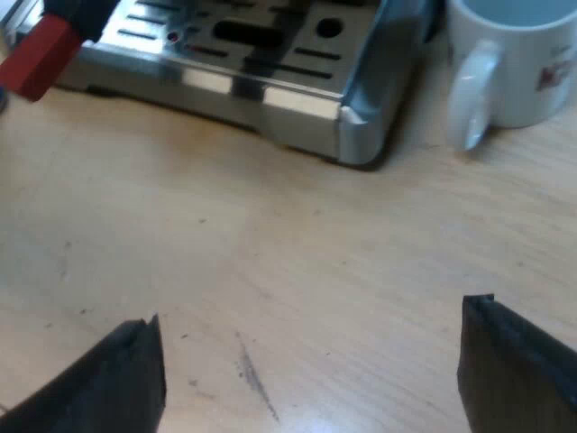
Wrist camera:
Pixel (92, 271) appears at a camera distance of 403 mm.
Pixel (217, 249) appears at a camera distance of 390 mm.
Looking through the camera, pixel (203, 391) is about 350 mm away.
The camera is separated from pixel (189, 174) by 421 mm.
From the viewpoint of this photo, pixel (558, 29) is 300 mm away.
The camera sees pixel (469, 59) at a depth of 315 mm.
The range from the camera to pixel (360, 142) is 360 mm.
